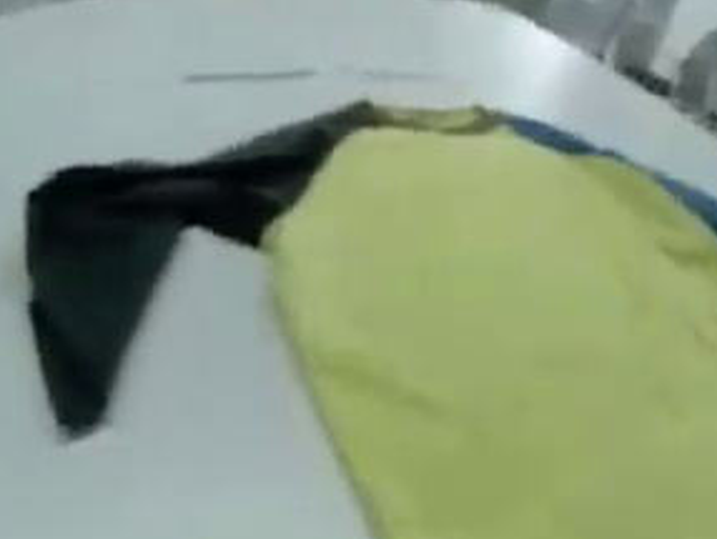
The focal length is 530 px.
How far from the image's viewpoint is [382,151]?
37.7cm

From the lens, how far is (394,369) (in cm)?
23.1

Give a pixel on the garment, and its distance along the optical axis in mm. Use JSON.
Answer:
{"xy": [537, 377], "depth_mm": 237}

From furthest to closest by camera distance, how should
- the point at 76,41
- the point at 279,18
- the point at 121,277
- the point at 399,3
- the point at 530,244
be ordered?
the point at 399,3 > the point at 279,18 > the point at 76,41 > the point at 530,244 > the point at 121,277

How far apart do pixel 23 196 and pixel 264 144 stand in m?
0.173

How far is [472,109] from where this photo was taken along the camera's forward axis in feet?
1.627

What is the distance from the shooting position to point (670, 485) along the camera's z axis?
0.194m

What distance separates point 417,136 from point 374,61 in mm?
231

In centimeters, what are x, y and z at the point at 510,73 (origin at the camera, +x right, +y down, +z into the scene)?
(19.0, -26.6, 65.8)

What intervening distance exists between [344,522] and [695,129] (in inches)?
32.04

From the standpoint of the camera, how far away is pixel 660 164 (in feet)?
1.695

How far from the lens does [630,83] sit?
32.26 inches

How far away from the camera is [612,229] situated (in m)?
0.361

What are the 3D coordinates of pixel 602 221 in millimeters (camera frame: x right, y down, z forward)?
(178, -40, 366)

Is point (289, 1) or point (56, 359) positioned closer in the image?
point (56, 359)

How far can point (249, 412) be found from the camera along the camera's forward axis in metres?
0.207

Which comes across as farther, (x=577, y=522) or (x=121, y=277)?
(x=121, y=277)

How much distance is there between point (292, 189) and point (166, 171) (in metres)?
0.079
